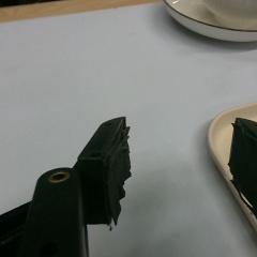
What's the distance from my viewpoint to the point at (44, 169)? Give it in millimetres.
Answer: Looking through the camera, the point at (44, 169) is about 179 millimetres away.
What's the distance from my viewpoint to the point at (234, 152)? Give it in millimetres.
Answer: Looking through the camera, the point at (234, 152) is about 97 millimetres away.
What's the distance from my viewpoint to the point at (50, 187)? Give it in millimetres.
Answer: Looking through the camera, the point at (50, 187) is about 69 millimetres away.
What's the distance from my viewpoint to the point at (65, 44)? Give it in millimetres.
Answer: Looking through the camera, the point at (65, 44) is about 284 millimetres away.
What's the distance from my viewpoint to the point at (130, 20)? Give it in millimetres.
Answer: Looking through the camera, the point at (130, 20) is about 311 millimetres away.
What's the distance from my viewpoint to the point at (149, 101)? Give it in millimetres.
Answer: Looking through the camera, the point at (149, 101) is about 215 millimetres away.
